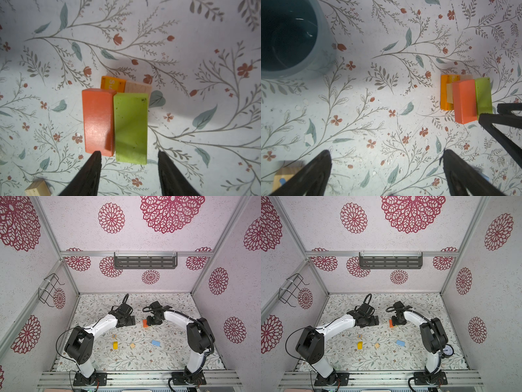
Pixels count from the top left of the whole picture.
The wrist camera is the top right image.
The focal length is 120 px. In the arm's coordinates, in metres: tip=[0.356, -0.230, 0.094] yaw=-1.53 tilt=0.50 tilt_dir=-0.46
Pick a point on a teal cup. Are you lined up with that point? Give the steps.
Teal cup: pixel (321, 44)
Going straight down, the gripper lands at: (371, 121)
Error right in the image ~ -0.050 m
Error up in the image ~ 0.084 m
Image right, in the arm's axes = (cos(yaw), sin(yaw)) = (cos(-1.53), sin(-1.53)) = (0.041, -0.999)
Image up, in the arm's axes = (-sin(yaw), cos(yaw)) = (0.999, 0.041)
Move = error right * image right + error up * image up = -0.050 * (0.041, -0.999) + 0.084 * (0.999, 0.041) = (0.082, 0.053) m
New position = tip + move = (0.356, -0.230) + (0.082, 0.053) = (0.438, -0.177) m
Length of the move = sqrt(0.082**2 + 0.053**2) = 0.098 m
Lined up (within 0.02 m)? 0.098 >= 0.02, so no
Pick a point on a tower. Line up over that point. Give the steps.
Tower: pixel (466, 99)
Going straight down, the gripper lands at: (371, 121)
Error right in the image ~ 0.133 m
Error up in the image ~ 0.034 m
Image right, in the arm's axes = (cos(yaw), sin(yaw)) = (cos(-1.53), sin(-1.53)) = (0.041, -0.999)
Image up, in the arm's axes = (-sin(yaw), cos(yaw)) = (0.999, 0.041)
Move = error right * image right + error up * image up = 0.133 * (0.041, -0.999) + 0.034 * (0.999, 0.041) = (0.039, -0.131) m
New position = tip + move = (0.356, -0.230) + (0.039, -0.131) = (0.395, -0.361) m
Length of the move = sqrt(0.039**2 + (-0.131)**2) = 0.137 m
Lined up to begin with (within 0.02 m)? 0.137 >= 0.02, so no
